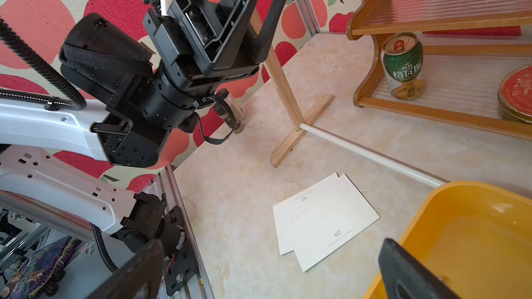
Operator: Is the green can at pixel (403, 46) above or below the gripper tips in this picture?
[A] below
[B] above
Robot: B
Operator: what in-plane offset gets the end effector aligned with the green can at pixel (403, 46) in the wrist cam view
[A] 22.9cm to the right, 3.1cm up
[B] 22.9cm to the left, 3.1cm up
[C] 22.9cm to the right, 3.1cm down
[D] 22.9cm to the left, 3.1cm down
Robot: A
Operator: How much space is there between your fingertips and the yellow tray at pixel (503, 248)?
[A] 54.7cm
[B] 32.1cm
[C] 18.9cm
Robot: B
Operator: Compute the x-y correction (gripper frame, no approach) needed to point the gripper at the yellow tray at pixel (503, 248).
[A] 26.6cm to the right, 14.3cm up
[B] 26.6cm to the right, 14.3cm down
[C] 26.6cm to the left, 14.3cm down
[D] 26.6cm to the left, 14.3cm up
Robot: B
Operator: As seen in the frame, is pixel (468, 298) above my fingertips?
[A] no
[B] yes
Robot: A
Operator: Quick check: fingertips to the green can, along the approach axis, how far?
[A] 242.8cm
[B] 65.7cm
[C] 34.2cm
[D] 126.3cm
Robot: C
